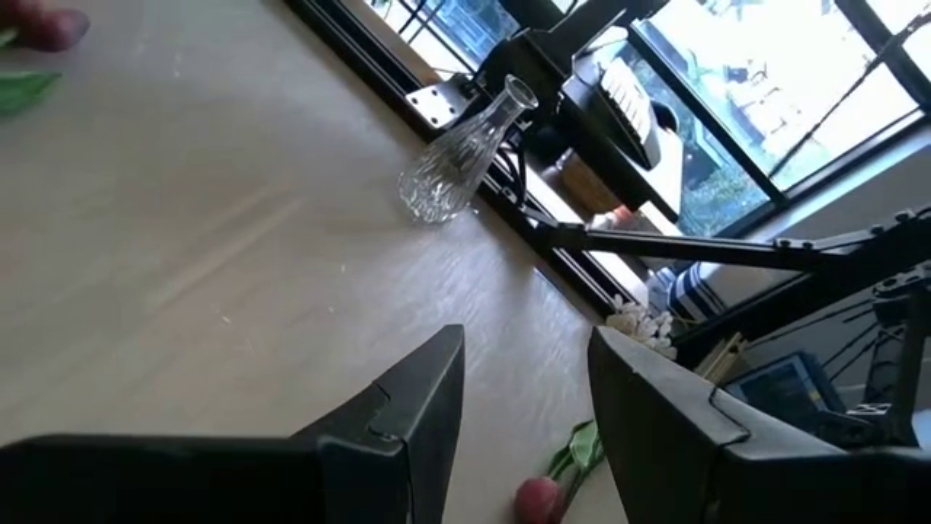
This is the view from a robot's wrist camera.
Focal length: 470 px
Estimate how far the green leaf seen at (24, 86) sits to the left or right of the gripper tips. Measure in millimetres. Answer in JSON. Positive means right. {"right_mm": -260}
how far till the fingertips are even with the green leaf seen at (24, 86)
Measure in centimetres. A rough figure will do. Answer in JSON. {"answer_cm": 18}
